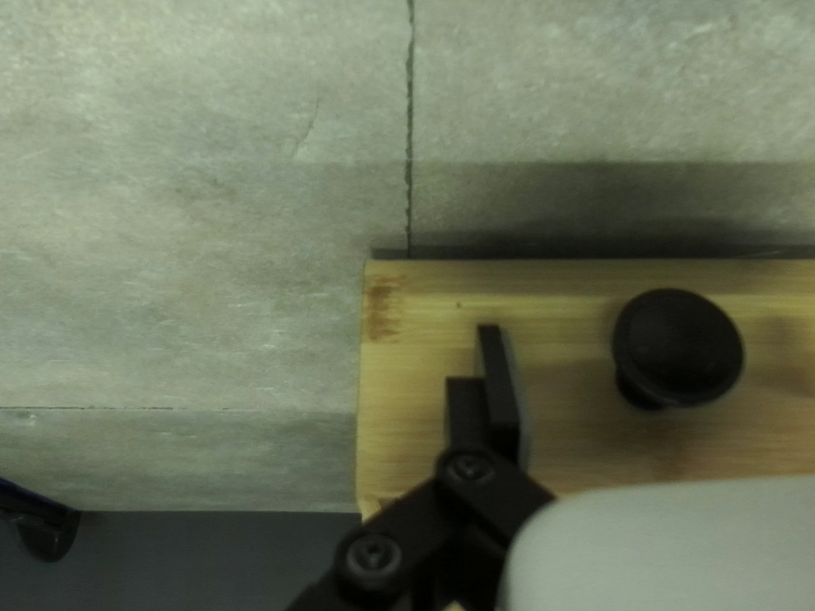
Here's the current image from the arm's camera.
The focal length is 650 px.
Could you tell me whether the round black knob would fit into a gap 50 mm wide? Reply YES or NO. YES
